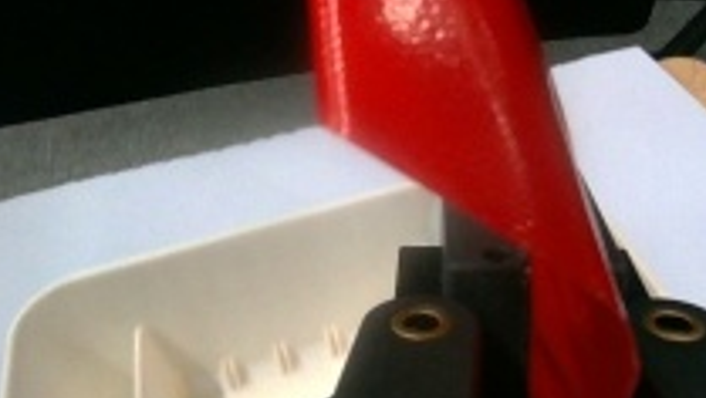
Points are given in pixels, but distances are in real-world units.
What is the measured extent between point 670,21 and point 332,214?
1482mm

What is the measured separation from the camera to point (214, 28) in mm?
1272

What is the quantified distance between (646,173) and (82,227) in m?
0.345

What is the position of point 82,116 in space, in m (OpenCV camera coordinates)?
(-0.579, -0.181, 1.655)

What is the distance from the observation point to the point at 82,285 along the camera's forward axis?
12.06 inches

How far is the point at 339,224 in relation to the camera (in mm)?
322

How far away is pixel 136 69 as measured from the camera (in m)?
1.302

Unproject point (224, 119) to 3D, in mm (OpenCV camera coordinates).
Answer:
(-266, -170, 1591)

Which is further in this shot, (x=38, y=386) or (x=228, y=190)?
(x=228, y=190)

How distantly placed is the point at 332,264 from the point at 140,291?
0.082 metres

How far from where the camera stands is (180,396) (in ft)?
1.141

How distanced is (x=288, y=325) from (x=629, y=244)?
0.193 metres

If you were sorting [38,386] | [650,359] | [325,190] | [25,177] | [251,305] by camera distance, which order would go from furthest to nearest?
[25,177] > [325,190] > [251,305] > [38,386] > [650,359]

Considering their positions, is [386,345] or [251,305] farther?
[251,305]

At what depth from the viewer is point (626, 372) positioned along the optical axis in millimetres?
65

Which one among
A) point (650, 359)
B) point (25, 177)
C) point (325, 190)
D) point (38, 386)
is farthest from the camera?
point (25, 177)

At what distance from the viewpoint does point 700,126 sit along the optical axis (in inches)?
18.24

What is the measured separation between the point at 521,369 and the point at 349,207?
0.240 m

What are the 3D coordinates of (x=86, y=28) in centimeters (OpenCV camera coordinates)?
(-42.9, -27.9, 123.5)

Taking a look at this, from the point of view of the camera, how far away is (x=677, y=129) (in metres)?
0.464

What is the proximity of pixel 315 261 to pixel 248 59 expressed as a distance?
1.047m

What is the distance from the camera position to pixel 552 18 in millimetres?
1371
